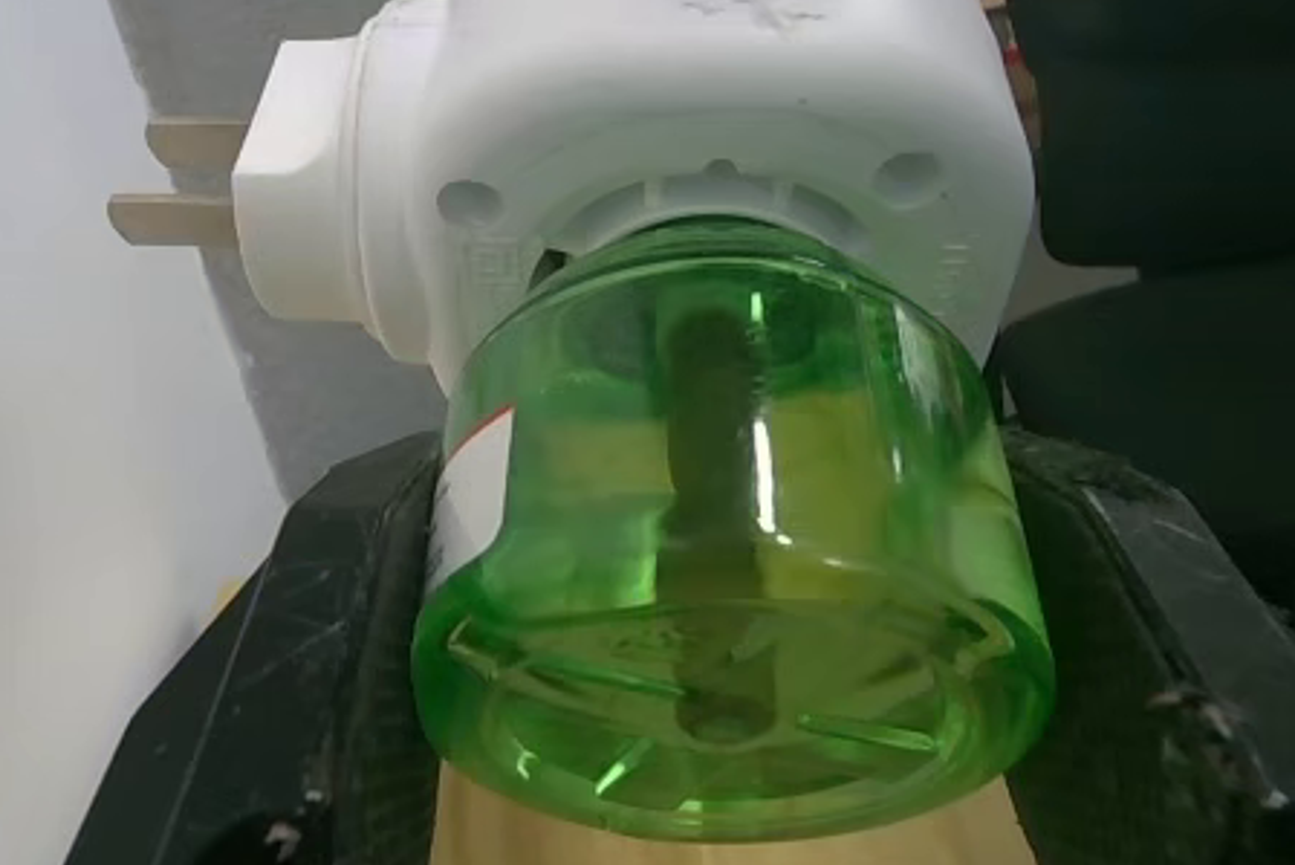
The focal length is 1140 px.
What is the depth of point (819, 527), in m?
0.07
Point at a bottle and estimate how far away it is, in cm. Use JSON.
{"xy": [735, 606], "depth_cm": 6.4}
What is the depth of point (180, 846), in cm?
5.7
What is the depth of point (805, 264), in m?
0.08
